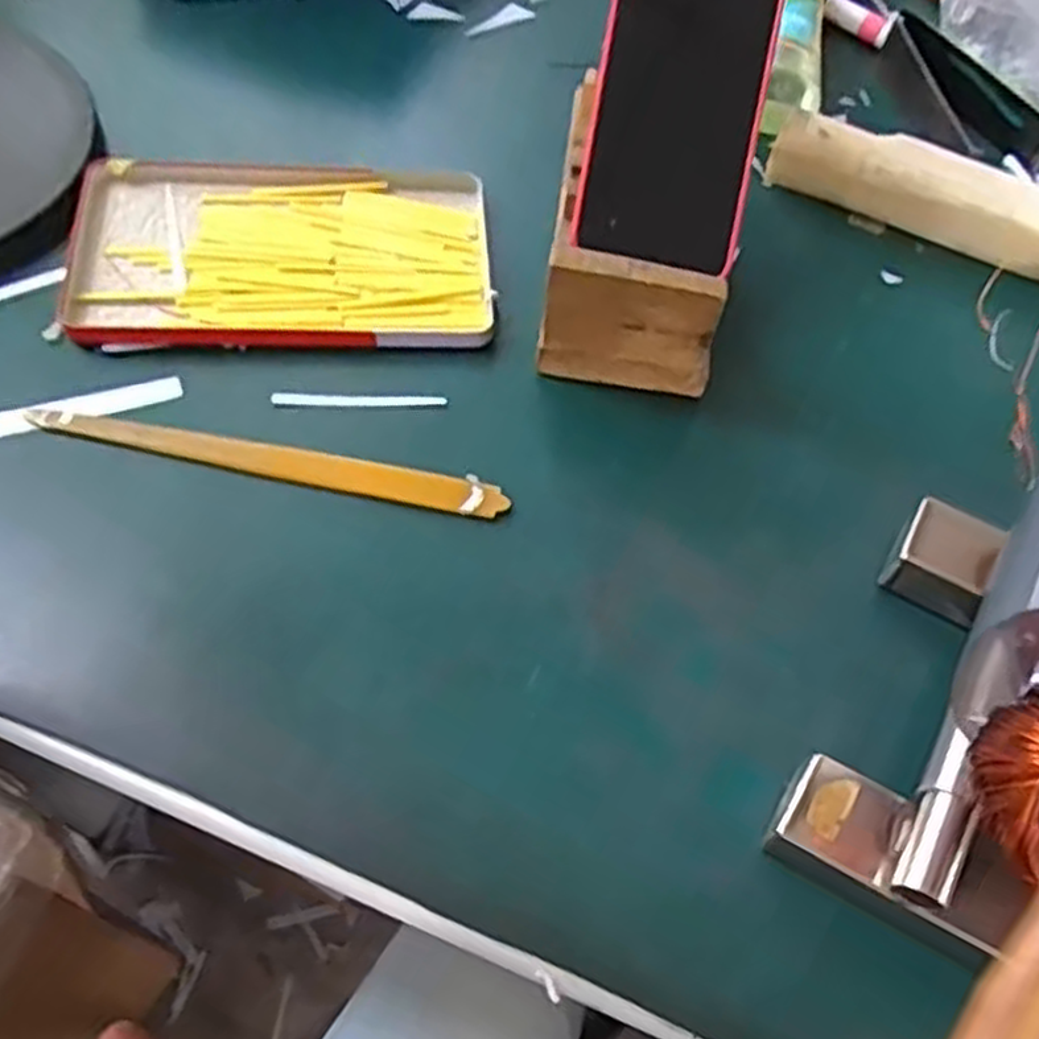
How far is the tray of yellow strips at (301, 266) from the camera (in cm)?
47.0
